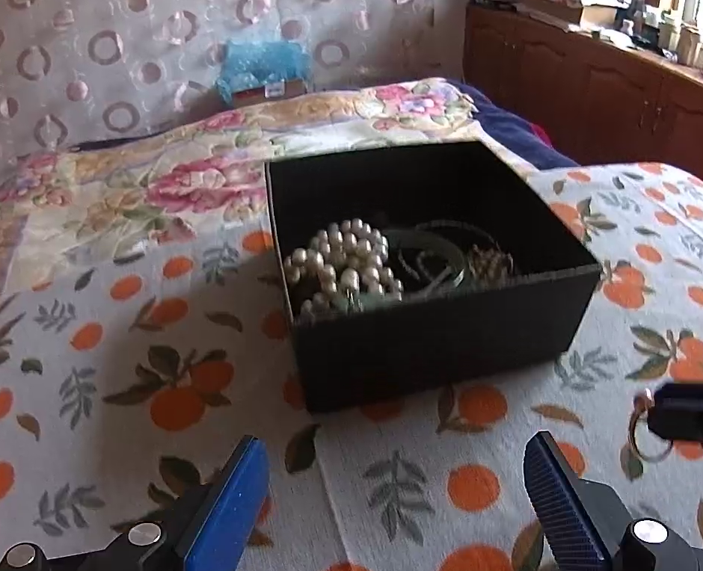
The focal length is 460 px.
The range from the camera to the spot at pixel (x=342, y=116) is 1.203 m.
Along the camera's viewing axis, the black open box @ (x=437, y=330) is 0.168 m out.
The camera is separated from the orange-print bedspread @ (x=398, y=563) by 0.139 m.
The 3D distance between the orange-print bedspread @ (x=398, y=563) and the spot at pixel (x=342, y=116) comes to 1.202 m.
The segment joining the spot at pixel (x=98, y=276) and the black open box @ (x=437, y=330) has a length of 0.220 m.
